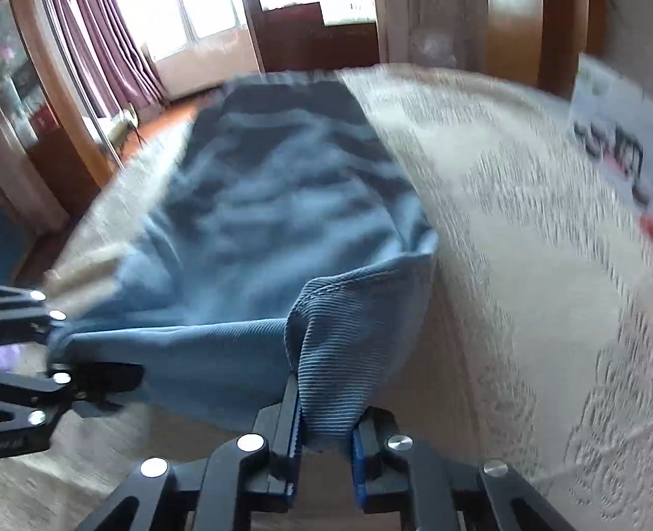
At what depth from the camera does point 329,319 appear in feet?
0.34

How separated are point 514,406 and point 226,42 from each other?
3.79 meters

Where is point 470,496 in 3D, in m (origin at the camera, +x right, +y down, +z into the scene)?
(0.037, 0.056, 0.056)

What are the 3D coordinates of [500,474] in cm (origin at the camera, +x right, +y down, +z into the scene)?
(4.5, 5.0, 5.7)

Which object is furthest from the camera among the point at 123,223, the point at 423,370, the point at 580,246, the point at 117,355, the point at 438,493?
the point at 123,223

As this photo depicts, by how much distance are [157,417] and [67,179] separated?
2528 millimetres

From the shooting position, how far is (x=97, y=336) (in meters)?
0.14

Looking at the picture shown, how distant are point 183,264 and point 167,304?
0.04 meters

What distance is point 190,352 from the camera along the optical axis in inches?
5.47

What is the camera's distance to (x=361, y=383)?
0.10 meters

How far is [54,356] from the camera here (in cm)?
13.3

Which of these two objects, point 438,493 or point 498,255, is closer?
point 438,493

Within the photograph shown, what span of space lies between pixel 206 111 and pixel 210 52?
136.99 inches

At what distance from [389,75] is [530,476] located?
61.3cm

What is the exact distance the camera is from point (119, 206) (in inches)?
12.92

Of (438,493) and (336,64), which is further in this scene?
(336,64)

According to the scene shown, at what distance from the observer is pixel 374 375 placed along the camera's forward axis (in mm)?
99

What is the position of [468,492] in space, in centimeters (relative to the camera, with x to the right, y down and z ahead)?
(3.6, 5.4, 5.6)

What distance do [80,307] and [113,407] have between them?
0.510ft

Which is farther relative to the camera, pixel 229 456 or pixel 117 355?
pixel 117 355

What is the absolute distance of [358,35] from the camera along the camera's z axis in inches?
46.12

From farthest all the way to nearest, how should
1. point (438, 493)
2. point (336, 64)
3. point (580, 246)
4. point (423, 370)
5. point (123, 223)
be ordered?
point (336, 64) > point (123, 223) > point (580, 246) > point (423, 370) > point (438, 493)

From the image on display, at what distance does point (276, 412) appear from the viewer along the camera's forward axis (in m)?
0.09
